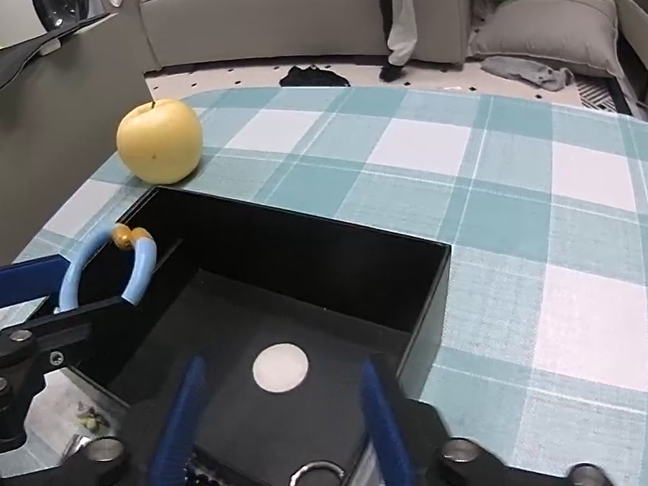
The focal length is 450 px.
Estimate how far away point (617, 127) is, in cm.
32.1
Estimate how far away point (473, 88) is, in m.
1.10
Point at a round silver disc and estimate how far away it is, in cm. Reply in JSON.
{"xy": [281, 368], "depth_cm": 22.9}
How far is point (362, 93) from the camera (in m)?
0.44
